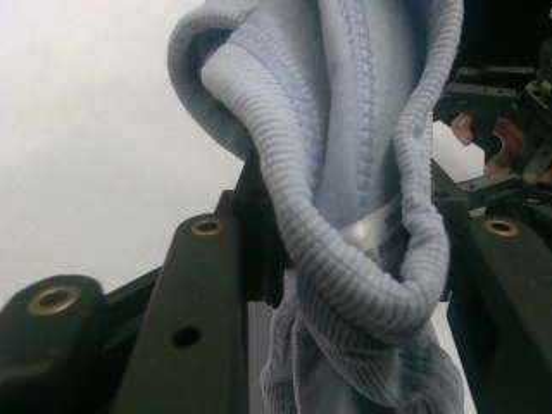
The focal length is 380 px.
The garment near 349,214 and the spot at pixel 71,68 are 24.2 centimetres apart.
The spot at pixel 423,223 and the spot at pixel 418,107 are 2.9 centimetres apart.
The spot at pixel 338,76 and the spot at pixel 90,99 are 20.9 centimetres apart.
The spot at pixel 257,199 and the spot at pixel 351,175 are 2.2 centimetres apart.
